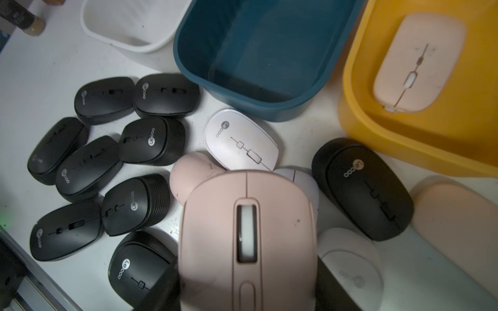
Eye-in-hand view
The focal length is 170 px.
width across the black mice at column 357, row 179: 0.057 meters
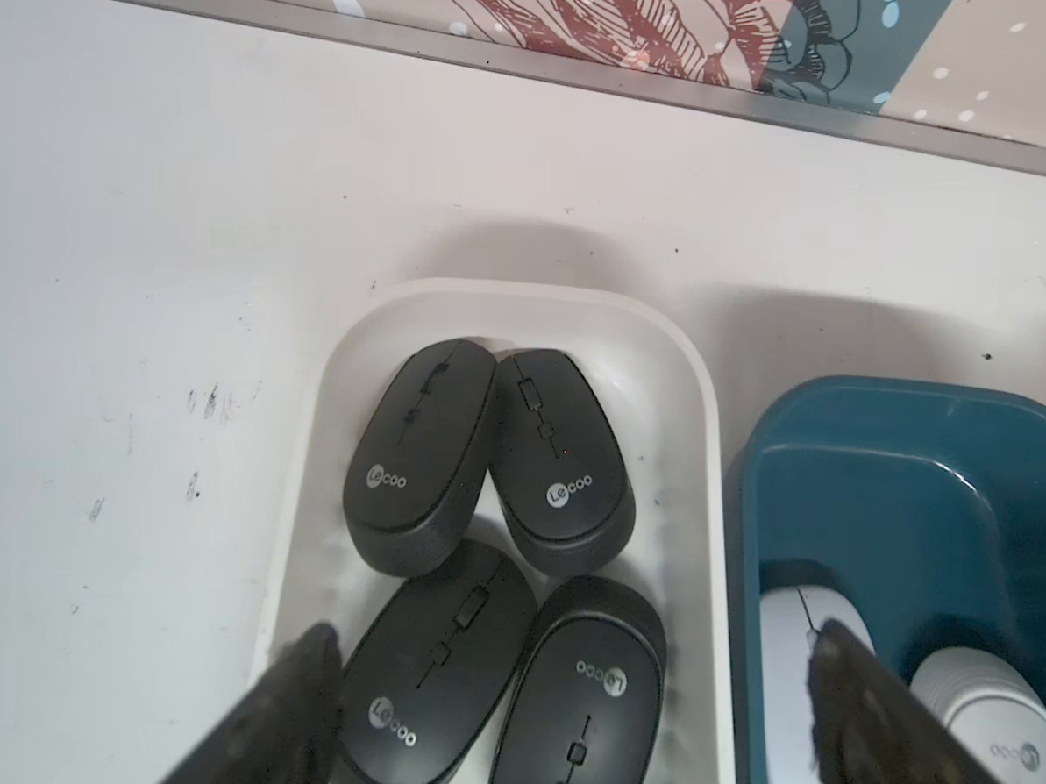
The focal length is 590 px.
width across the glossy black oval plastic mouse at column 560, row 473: 0.056 meters
